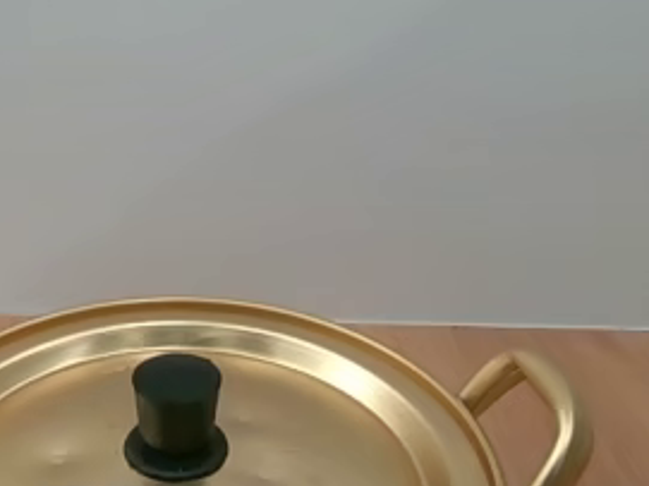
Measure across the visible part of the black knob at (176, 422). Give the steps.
Physical span ≈ 3.2 cm
Opposite edges: (176, 355), (176, 482)
Span in pixels = 482 − 355 = 127 px
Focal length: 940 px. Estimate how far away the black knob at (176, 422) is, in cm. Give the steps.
Depth = focal length × physical span ÷ span in pixels = 940 × 3.2 ÷ 127 = 23.7 cm
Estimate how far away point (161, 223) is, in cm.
42.4
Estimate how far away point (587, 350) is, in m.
0.434
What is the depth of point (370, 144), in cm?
40.4
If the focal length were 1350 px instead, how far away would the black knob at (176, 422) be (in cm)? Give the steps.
Depth = focal length × physical span ÷ span in pixels = 1350 × 3.2 ÷ 127 = 34.0 cm
